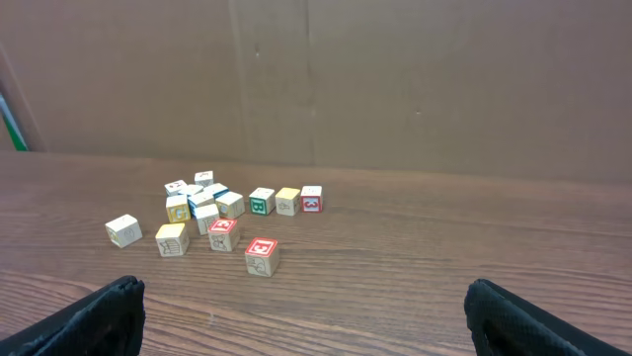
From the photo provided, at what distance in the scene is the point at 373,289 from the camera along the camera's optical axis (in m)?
0.35

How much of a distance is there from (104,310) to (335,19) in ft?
1.80

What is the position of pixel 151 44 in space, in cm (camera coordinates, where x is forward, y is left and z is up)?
(63.8, 32.4, 26.4)

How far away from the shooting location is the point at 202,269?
0.39 metres

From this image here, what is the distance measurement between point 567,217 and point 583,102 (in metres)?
0.19

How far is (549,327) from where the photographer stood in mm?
65

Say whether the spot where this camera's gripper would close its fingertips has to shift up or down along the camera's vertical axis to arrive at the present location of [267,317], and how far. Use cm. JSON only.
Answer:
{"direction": "down", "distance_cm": 10.6}

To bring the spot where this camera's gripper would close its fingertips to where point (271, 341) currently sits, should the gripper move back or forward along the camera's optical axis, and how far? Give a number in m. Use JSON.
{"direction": "forward", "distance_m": 0.199}

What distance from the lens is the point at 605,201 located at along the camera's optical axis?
0.48 meters

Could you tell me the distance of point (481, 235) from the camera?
0.42 meters

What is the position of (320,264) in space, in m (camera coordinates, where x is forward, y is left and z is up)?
(0.385, -0.009, -0.107)

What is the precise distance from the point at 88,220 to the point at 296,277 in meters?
0.36

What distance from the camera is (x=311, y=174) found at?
2.041ft

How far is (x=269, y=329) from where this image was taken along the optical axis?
30.5 centimetres

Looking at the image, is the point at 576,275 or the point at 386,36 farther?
the point at 386,36

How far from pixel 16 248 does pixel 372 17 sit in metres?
0.63

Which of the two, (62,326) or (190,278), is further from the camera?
(190,278)

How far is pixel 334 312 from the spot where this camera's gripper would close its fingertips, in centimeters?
24.8

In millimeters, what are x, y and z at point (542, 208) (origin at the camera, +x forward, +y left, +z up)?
(473, -342, -47)

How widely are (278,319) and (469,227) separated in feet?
0.94

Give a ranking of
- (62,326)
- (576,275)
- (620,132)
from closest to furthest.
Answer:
(62,326), (576,275), (620,132)

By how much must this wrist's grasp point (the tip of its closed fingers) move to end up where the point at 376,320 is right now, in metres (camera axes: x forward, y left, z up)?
(0.214, -0.062, -0.105)

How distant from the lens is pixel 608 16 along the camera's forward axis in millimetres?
444

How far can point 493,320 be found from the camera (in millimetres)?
82

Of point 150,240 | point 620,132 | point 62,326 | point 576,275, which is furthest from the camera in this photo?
point 620,132

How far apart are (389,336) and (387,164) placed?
0.37m

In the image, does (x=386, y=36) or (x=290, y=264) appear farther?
(x=386, y=36)
